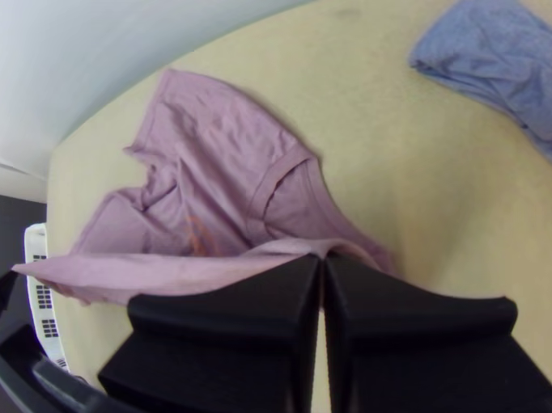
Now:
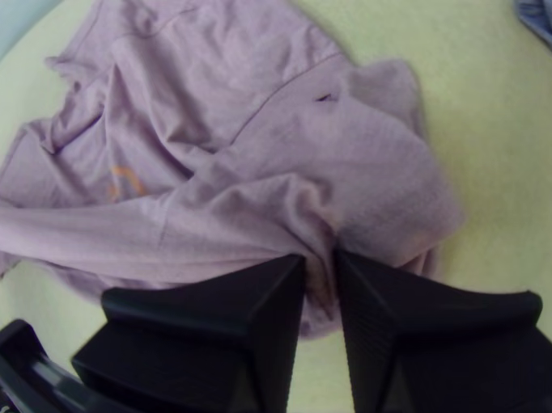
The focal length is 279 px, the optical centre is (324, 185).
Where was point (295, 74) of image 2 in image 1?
[277, 159]
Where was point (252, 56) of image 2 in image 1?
[255, 148]
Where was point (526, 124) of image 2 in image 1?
[422, 155]
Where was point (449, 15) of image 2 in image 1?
[365, 93]
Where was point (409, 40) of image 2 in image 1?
[339, 121]
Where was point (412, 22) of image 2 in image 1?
[340, 107]
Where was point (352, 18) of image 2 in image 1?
[305, 114]
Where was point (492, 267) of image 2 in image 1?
[403, 251]
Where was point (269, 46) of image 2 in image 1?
[262, 141]
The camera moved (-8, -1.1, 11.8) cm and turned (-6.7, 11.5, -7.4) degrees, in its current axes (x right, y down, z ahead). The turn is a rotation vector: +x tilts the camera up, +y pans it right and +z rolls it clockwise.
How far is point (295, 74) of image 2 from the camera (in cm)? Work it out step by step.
In image 1: (277, 159)
Lens distortion: too large to triangulate
Depth ≈ 13.9 cm
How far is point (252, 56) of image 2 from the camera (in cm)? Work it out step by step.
In image 1: (255, 148)
Lens distortion: too large to triangulate
Depth ≈ 14.1 cm
